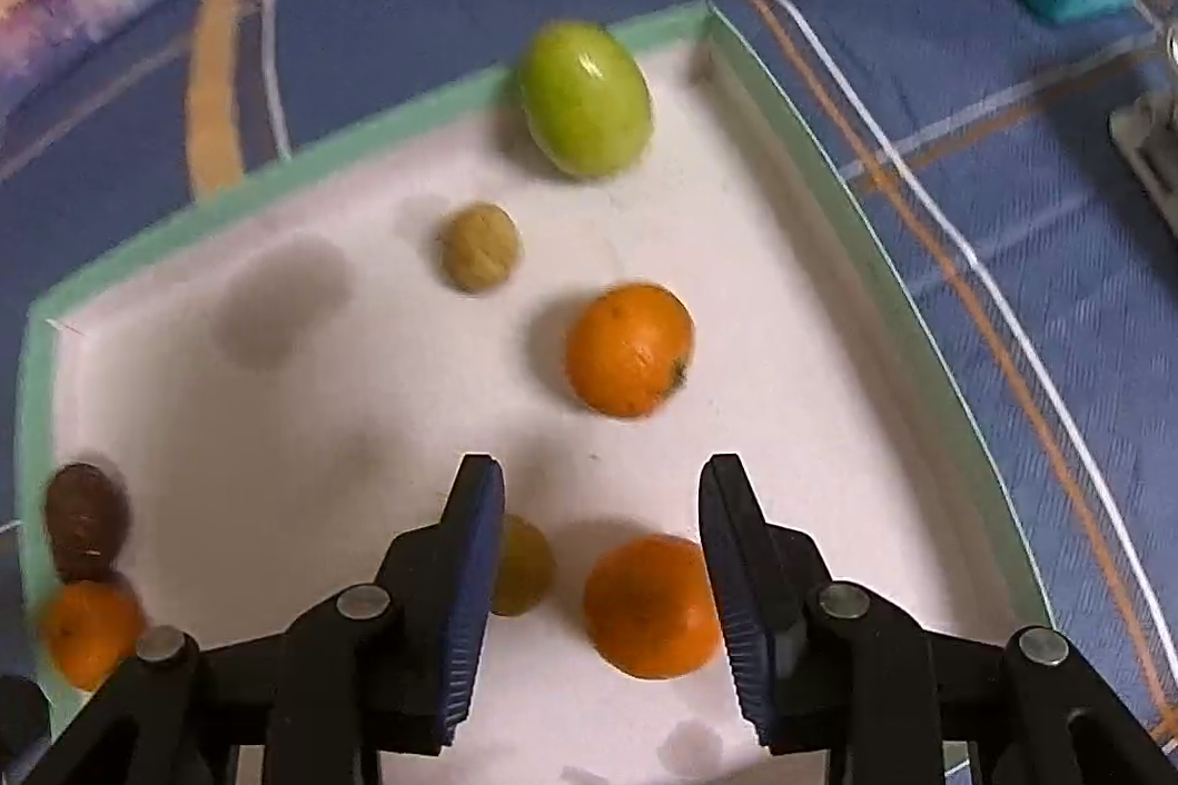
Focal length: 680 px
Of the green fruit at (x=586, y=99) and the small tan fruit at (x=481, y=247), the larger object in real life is the green fruit.
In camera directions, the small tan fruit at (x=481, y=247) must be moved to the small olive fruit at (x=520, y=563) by 15 mm right, 79 mm down and 40 mm back.
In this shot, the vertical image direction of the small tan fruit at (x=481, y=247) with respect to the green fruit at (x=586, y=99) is down.
